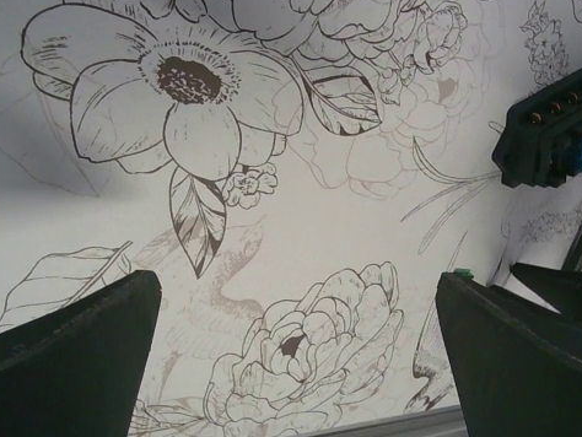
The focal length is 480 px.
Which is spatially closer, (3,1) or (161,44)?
(3,1)

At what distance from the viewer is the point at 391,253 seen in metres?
0.269

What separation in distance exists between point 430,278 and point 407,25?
0.527ft

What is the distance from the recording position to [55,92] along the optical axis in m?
0.146

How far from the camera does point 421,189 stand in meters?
0.257

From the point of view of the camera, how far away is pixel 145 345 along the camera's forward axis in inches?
5.53

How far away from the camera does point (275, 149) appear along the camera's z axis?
0.197 meters

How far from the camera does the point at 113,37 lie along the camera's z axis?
14.7 centimetres

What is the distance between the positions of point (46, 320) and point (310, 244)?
145 millimetres

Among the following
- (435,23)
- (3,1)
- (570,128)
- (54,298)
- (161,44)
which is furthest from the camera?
(570,128)

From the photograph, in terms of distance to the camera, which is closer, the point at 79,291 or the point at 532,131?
the point at 79,291

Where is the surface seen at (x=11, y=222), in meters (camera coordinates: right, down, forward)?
(-0.091, 0.001, 0.157)

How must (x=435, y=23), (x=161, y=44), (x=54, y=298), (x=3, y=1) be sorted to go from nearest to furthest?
(x=3, y=1), (x=161, y=44), (x=54, y=298), (x=435, y=23)

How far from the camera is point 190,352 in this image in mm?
225

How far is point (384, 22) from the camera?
19.6 cm

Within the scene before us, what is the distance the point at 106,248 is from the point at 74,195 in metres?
0.024

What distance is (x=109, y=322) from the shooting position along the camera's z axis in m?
0.115

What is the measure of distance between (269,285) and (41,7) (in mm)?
145

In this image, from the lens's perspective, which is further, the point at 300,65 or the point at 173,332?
the point at 173,332

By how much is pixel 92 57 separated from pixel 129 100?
17 mm

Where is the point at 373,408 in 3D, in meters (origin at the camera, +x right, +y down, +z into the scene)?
(0.060, 0.137, 0.344)

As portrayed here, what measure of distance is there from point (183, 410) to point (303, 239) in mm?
106

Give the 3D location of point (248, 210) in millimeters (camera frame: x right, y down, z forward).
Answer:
(-18, -3, 204)
